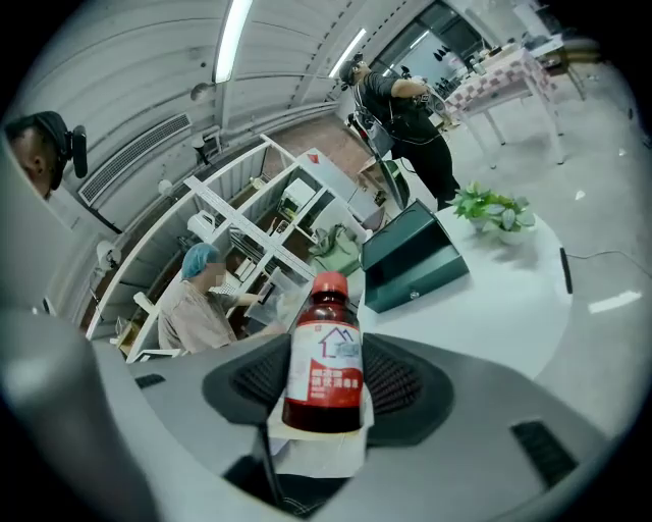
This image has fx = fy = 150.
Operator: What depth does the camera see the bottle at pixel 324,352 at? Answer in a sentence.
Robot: The bottle at pixel 324,352 sits about 0.3 ft away.
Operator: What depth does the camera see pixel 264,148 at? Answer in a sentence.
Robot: Pixel 264,148 sits about 4.8 ft away.
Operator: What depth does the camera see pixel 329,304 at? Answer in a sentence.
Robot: Pixel 329,304 sits about 0.3 ft away.
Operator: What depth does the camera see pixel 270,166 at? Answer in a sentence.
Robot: Pixel 270,166 sits about 6.9 ft away.
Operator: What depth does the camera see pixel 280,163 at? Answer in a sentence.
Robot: Pixel 280,163 sits about 7.3 ft away.
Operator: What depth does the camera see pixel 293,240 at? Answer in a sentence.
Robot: Pixel 293,240 sits about 6.5 ft away.
